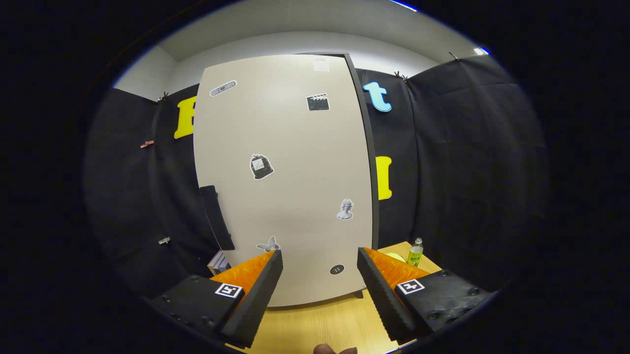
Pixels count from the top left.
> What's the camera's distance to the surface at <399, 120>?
approximately 99.8 cm
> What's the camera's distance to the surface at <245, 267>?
approximately 10.5 cm
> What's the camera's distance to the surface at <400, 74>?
approximately 94.9 cm
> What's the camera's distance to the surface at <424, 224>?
approximately 104.0 cm
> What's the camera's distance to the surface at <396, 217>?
approximately 111.0 cm
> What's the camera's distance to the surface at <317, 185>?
approximately 31.8 cm
